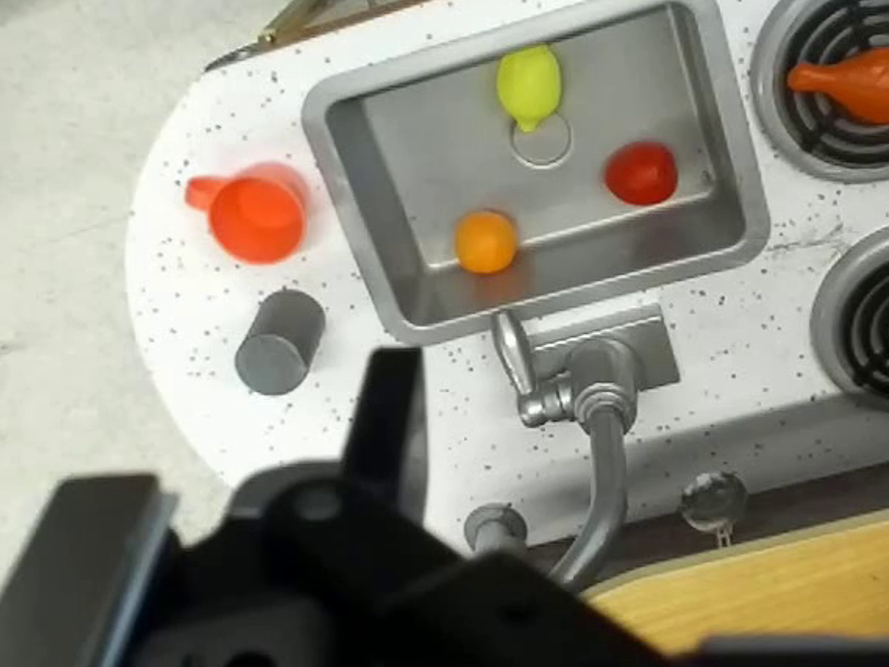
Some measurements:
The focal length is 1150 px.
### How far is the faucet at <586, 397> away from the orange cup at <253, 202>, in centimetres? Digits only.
22.1

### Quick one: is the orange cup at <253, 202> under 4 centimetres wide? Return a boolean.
false

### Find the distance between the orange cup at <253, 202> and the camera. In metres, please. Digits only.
0.652

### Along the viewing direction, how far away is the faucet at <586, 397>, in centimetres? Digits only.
66.7

